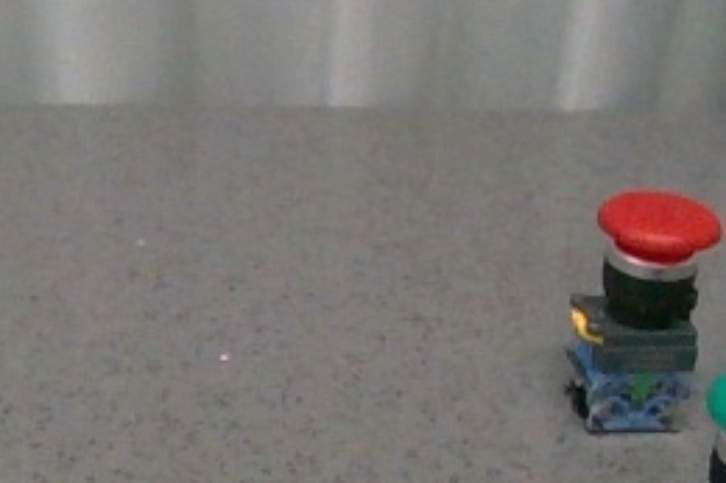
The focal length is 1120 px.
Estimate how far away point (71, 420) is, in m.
0.381
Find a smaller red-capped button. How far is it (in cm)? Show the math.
Location: (657, 224)
Edge pixels: (601, 227), (721, 227)
Apparent size = 721 − 601 = 120 px
Actual size ≈ 3.7 cm
Distance from the camera = focal length × actual size / apparent size = 1120 × 3.7 / 120 = 34.5 cm
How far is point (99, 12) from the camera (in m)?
0.637
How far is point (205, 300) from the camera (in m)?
0.455
